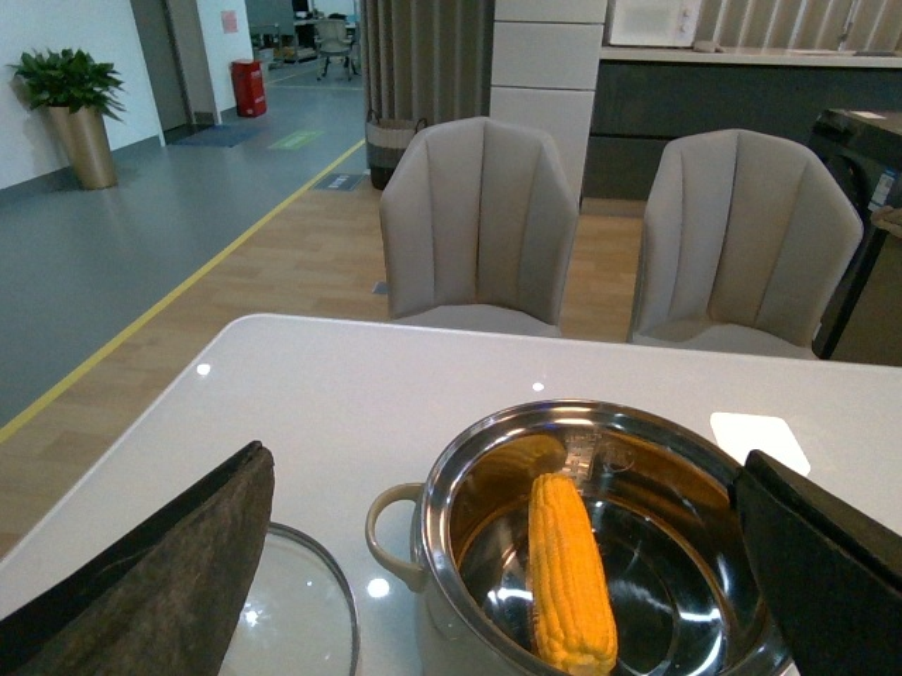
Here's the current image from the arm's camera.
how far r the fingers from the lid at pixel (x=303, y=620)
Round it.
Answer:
42 cm, roughly.
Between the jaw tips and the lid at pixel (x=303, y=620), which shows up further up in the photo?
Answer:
In the photo, the jaw tips appear further up.
